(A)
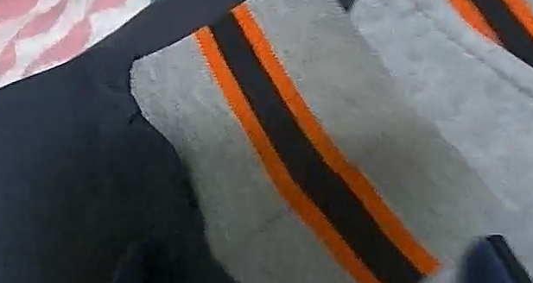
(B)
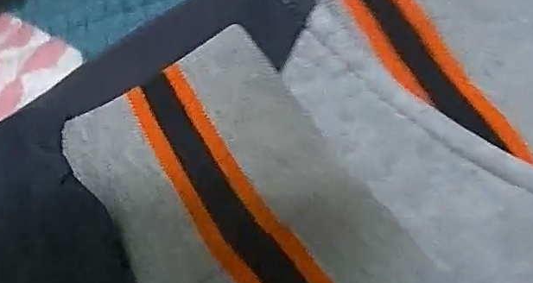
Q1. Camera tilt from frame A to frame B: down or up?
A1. Up

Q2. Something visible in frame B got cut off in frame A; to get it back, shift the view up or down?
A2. Up

